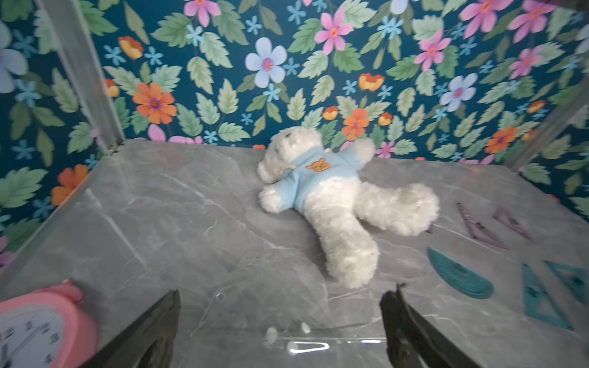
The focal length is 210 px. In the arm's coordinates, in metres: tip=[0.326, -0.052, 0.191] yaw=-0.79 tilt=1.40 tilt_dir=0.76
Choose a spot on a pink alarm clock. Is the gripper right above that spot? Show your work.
Pink alarm clock: at (48, 332)
Going straight down, the gripper lands: below the image
Error right in the image ≈ -0.192 m
Error up in the image ≈ 0.025 m
Image right, in the arm's axes = (cos(yaw), sin(yaw)) = (cos(-0.79), sin(-0.79)) = (0.704, -0.710)
Image up, in the arm's axes = (-sin(yaw), cos(yaw)) = (0.710, 0.704)
Move = error right * image right + error up * image up = -0.192 * (0.704, -0.710) + 0.025 * (0.710, 0.704) = (-0.117, 0.154) m
Target = tip + move = (0.326, -0.052) + (-0.117, 0.154) = (0.209, 0.102) m
Distance to move = sqrt((-0.117)^2 + 0.154^2) = 0.193 m
Lined up (within 0.02 m)? 0.193 >= 0.02, so no
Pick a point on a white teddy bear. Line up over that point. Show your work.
White teddy bear: at (317, 185)
Going straight down, the gripper lands: below the image
Error right in the image ≈ 0.065 m
Error up in the image ≈ 0.215 m
Image right, in the arm's axes = (cos(yaw), sin(yaw)) = (cos(-0.79), sin(-0.79)) = (0.704, -0.710)
Image up, in the arm's axes = (-sin(yaw), cos(yaw)) = (0.710, 0.704)
Move = error right * image right + error up * image up = 0.065 * (0.704, -0.710) + 0.215 * (0.710, 0.704) = (0.198, 0.105) m
Target = tip + move = (0.326, -0.052) + (0.198, 0.105) = (0.524, 0.053) m
Distance to move = sqrt(0.198^2 + 0.105^2) = 0.224 m
Lined up to begin with (within 0.02 m)? 0.224 >= 0.02, so no
